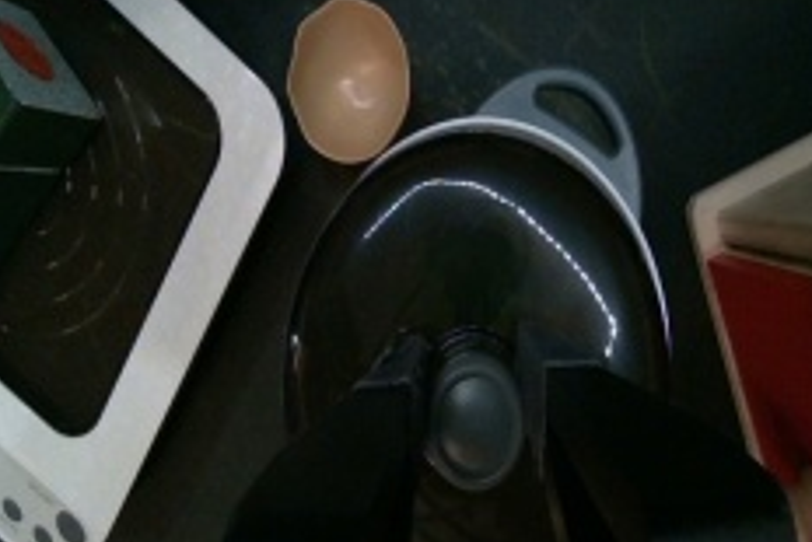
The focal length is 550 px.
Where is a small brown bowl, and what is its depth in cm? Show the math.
Position in the image: (348, 68)
Edges: (288, 78), (407, 78)
Size in the image = 407 − 288 = 119 px
Physical size ≈ 4.3 cm
Distance = focal length × physical size / size in the image = 550 × 4.3 / 119 = 19.9 cm
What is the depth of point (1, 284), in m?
0.214
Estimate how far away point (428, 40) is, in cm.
22.0
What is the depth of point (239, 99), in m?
0.193
